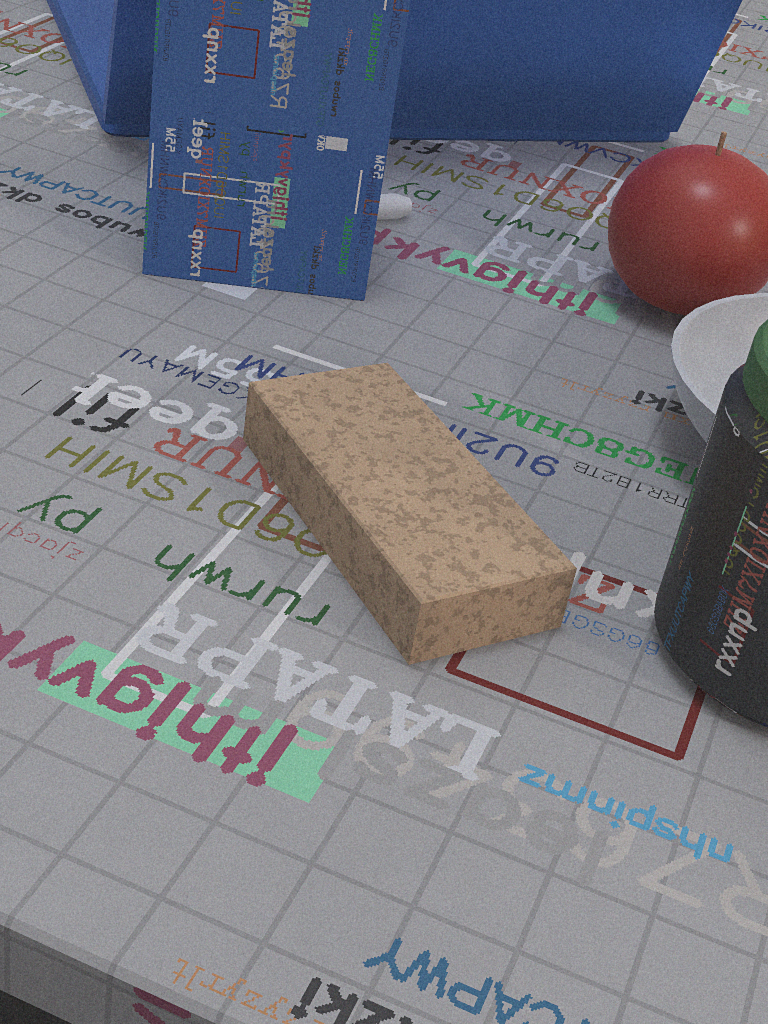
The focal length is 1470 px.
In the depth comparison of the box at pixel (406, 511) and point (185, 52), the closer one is the box at pixel (406, 511).
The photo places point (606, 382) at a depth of 61.3 centimetres.
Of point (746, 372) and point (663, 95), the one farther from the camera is point (663, 95).
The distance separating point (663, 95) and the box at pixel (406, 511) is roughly 44.6 centimetres.
